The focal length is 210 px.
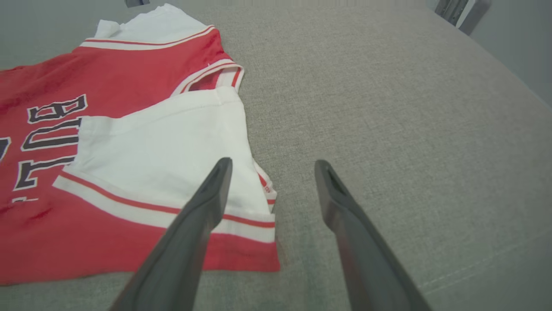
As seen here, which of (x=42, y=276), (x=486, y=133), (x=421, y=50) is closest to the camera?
(x=42, y=276)

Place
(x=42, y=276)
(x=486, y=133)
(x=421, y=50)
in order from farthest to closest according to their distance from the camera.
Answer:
(x=421, y=50) > (x=486, y=133) > (x=42, y=276)

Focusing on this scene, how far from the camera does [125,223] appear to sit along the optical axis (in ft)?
0.445

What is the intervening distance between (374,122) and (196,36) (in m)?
0.215

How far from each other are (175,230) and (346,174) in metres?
0.131

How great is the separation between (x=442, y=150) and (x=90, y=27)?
1.510 feet

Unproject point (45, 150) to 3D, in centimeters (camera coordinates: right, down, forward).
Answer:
(-19.0, -0.1, 16.6)

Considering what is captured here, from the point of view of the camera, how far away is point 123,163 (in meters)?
0.156

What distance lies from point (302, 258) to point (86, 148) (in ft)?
0.593

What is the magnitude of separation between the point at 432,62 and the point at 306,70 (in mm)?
144

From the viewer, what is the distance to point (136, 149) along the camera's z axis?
0.534 feet

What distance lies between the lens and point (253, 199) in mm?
141

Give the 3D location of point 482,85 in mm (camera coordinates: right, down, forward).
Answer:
(217, -70, 211)

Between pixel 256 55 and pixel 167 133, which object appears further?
pixel 256 55

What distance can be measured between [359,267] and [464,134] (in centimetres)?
19.2

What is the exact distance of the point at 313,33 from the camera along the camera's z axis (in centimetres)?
25.4

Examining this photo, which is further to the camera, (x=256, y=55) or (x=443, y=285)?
(x=256, y=55)

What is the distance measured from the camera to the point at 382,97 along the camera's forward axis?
0.654ft

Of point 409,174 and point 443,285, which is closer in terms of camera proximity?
point 443,285

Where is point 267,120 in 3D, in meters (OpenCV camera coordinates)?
(-0.006, -0.028, 0.185)

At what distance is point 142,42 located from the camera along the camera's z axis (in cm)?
24.0

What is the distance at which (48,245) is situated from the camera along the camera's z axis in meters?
0.130

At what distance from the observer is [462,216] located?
0.149 metres
